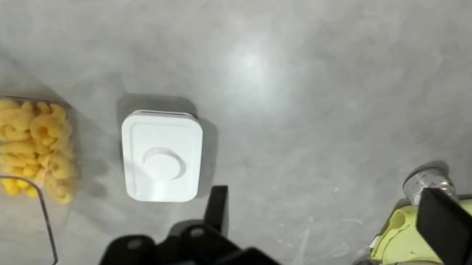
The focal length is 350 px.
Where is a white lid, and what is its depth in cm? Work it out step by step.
Pixel: (161, 134)
Edge pixels: (122, 155), (200, 157)
Size in pixels = sqrt((200 - 122)^2 + (157 - 155)^2) = 78 px
Physical size: about 10.5 cm
Depth = focal length * physical size / size in pixels = 350 * 10.5 / 78 = 47.1 cm
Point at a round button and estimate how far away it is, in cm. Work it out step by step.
Pixel: (163, 166)
Edge pixels: (143, 163), (182, 167)
Size in pixels = sqrt((182 - 143)^2 + (167 - 163)^2) = 39 px
Physical size: about 5.3 cm
Depth = focal length * physical size / size in pixels = 350 * 5.3 / 39 = 47.6 cm
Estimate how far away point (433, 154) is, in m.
0.604
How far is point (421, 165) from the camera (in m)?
0.620
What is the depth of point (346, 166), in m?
0.596
